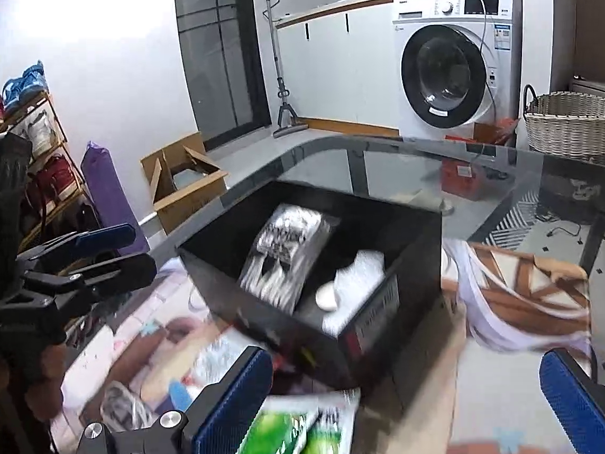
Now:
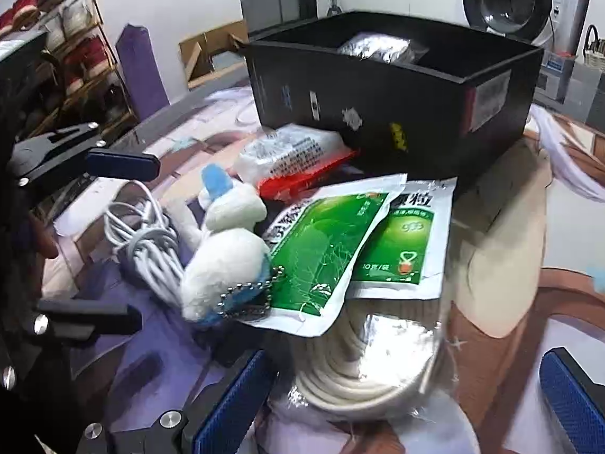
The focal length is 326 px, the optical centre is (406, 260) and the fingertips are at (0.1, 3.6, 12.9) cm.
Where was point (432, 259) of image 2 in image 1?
out of view
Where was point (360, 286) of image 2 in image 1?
out of view
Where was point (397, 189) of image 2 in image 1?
[312, 411]
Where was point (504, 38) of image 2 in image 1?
[401, 207]
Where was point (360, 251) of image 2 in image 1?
out of view
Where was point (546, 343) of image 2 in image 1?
out of view
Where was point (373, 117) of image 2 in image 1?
[287, 340]
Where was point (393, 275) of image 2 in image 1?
out of view
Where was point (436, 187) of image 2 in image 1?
[345, 400]
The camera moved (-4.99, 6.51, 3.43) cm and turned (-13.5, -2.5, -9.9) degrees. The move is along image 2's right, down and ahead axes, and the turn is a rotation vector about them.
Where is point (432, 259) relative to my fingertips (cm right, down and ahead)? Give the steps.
In image 1: out of view, so can't triangulate
Depth: about 11.4 cm
Right of the camera = (x - centre x) * depth / focal length = (432 - 406) * 11.4 / 326 = 0.9 cm
Down from the camera = (y - centre y) * depth / focal length = (259 - 260) * 11.4 / 326 = 0.0 cm
Offset = (right, down, depth) - fingertips = (0.9, 0.0, 11.4) - (0.1, 3.6, 12.9) = (0.8, -3.6, -1.5) cm
If I closed now, would that point be between the fingertips? no
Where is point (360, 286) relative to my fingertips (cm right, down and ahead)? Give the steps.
In image 1: out of view, so can't triangulate
Depth: about 10.9 cm
Right of the camera = (x - centre x) * depth / focal length = (360 - 406) * 10.9 / 326 = -1.5 cm
Down from the camera = (y - centre y) * depth / focal length = (286 - 260) * 10.9 / 326 = 0.9 cm
Offset = (right, down, depth) - fingertips = (-1.5, 0.9, 10.9) - (0.1, 3.6, 12.9) = (-1.6, -2.7, -2.0) cm
If I closed now, would that point be between the fingertips? no
